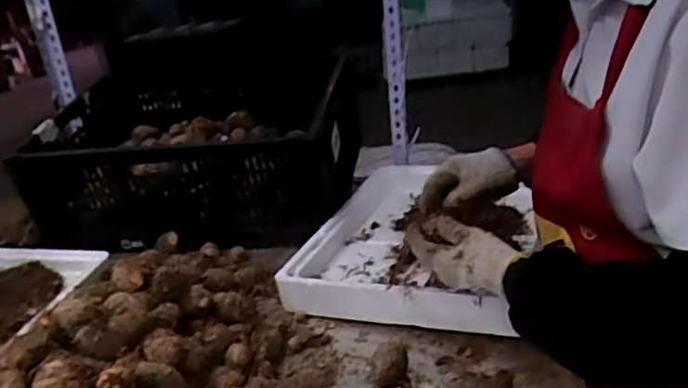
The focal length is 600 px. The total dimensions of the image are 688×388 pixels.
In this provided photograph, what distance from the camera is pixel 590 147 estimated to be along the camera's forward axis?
0.532 metres

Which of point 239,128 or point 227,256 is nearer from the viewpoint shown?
point 227,256

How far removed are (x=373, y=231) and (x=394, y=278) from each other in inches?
6.07

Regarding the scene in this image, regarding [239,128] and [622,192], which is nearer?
[622,192]

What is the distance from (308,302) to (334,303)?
38mm

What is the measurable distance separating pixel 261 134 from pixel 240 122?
0.159 ft

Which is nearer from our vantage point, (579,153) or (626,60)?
(626,60)

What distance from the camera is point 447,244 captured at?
69.3 cm

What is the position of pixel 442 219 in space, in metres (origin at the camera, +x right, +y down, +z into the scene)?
(0.116, 0.030, 0.710)

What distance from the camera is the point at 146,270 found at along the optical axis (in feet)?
2.630

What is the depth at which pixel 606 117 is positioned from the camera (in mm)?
504

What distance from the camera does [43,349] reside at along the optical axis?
2.057 feet

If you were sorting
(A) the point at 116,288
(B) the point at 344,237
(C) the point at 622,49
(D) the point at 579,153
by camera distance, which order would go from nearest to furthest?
1. (C) the point at 622,49
2. (D) the point at 579,153
3. (A) the point at 116,288
4. (B) the point at 344,237

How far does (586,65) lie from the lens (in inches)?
22.68

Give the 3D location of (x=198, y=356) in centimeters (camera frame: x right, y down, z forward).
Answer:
(-16.8, 18.7, 68.8)

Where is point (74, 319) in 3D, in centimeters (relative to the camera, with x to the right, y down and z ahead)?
(-29.3, 13.7, 65.0)

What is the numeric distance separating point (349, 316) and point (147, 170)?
1.514 ft

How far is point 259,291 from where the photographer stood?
3.020 ft

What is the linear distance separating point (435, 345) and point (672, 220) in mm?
384

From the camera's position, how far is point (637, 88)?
0.460 metres

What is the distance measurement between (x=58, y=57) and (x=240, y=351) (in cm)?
77.1

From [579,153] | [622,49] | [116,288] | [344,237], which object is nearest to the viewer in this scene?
[622,49]

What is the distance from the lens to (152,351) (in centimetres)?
65.7
